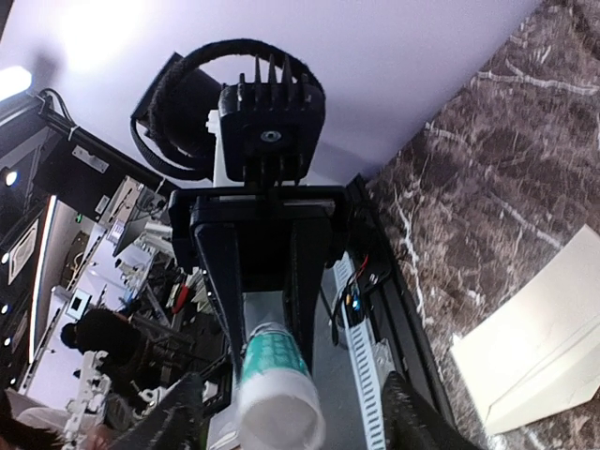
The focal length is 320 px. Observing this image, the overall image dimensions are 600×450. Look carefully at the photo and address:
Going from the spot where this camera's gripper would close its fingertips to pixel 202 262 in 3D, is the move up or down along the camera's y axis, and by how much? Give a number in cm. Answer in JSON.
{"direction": "up", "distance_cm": 3.4}

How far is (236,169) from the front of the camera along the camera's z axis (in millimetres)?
132

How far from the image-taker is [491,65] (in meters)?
0.503

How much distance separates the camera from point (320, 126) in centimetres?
11.1

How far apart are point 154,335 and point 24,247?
8.861 feet

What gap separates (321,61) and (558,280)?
538 mm

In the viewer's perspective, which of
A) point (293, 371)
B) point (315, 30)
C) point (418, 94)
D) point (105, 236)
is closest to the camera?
point (293, 371)

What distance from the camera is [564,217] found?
0.282 meters

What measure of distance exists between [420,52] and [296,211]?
57.9cm

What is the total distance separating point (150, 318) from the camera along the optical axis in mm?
3322

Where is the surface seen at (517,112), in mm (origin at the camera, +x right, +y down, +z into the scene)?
(364, -183, 406)

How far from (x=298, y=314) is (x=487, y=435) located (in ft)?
0.927

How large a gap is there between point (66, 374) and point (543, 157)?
3.434 meters

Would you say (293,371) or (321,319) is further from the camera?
(321,319)

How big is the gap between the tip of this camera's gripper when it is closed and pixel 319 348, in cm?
47.5

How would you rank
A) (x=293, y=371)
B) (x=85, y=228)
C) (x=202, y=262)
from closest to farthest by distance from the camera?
(x=293, y=371) < (x=202, y=262) < (x=85, y=228)

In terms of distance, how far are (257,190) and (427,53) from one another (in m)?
0.586

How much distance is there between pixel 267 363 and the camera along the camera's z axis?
0.270ft

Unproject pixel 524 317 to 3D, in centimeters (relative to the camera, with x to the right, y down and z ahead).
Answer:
(25.3, 9.9, 27.5)

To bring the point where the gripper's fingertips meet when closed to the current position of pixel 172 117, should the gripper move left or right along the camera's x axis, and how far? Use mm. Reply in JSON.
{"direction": "left", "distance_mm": 77}

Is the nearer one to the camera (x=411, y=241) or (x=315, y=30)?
(x=411, y=241)

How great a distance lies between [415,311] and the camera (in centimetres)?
41.5

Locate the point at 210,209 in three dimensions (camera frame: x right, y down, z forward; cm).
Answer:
(-4.1, -0.8, 16.0)

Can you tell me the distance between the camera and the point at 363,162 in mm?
701

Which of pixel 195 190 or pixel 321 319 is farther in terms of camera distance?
pixel 321 319

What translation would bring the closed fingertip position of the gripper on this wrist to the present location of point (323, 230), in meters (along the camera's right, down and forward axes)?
(0.016, -0.050, 0.071)

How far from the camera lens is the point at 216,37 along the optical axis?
1.743 feet
